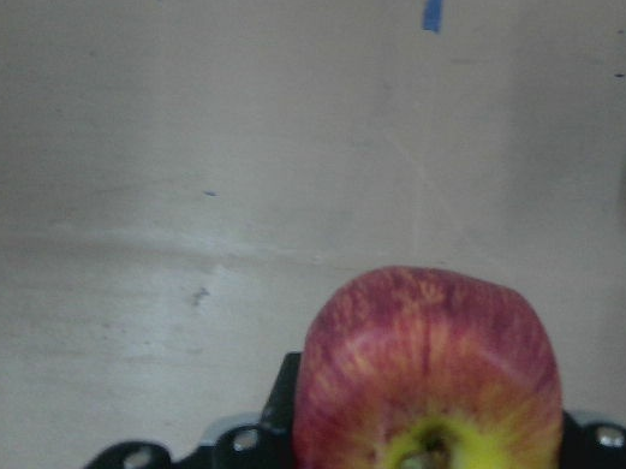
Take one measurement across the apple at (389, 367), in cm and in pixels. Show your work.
Physical span ~ 5.5 cm
Opposite edges: (299, 367), (556, 367)
Span in pixels = 556 - 299 = 257 px
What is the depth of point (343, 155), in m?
0.32
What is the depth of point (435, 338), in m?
0.11
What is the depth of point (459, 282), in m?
0.13
